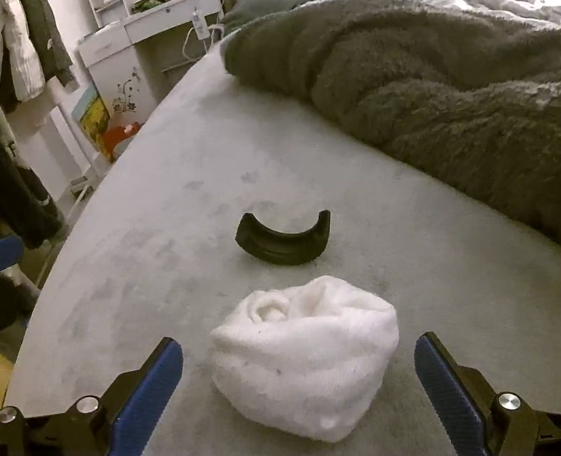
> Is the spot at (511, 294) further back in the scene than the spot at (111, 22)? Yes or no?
no
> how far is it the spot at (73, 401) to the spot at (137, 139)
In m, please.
around 0.372 m
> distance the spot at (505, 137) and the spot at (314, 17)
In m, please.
around 0.212 m
